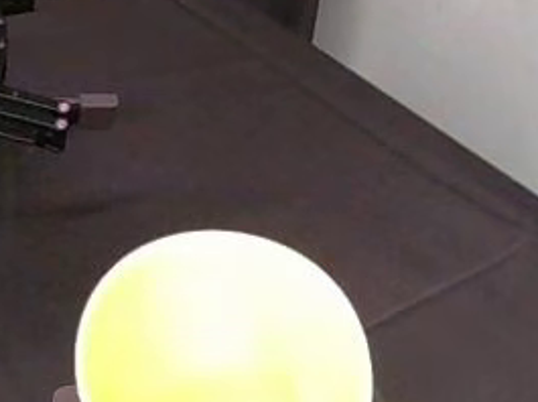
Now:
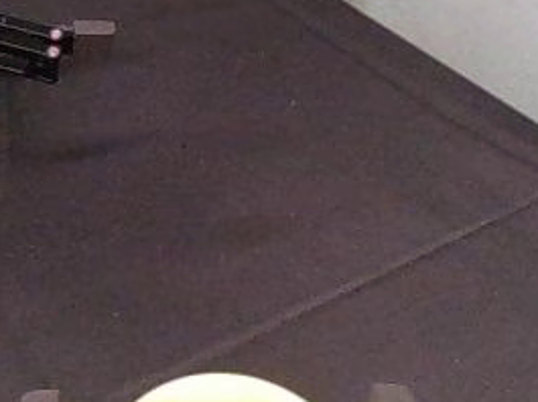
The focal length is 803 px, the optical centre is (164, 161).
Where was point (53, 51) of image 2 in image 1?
[61, 124]
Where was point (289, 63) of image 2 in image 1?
[280, 120]
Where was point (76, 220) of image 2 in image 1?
[79, 275]
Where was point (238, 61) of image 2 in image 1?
[232, 118]
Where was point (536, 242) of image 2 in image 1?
[511, 296]
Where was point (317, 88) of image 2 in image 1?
[307, 145]
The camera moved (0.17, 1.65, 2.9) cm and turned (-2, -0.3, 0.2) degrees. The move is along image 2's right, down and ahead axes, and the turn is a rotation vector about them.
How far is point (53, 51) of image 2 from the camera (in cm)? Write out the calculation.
Same point in image 1: (61, 124)
Lens distortion: small
With the camera's turn undone = (61, 124) rotated by (2, 0.3, -0.2) degrees = (65, 96)
Disparity in y = 96 − 51 = 45 px
Pixels from centre = 96 − 161 = -65 px
Depth = (focal length × move down − pixels from centre × move ahead) / disparity = (803 × 1.65 − (-65) × 2.9) / 45 = (1324.95 − (-188.5)) / 45 = 1513.45 / 45 = 33.6 cm
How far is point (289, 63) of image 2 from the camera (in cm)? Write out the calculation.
Same point in image 1: (280, 120)
Lens distortion: small
With the camera's turn undone = (280, 120) rotated by (2, 0.3, -0.2) degrees = (284, 91)
Disparity in y = 91 − 63 = 28 px
Pixels from centre = 91 − 161 = -70 px
Depth = (focal length × move down − pixels from centre × move ahead) / disparity = (803 × 1.65 − (-70) × 2.9) / 28 = (1324.95 − (-203)) / 28 = 1527.95 / 28 = 54.6 cm
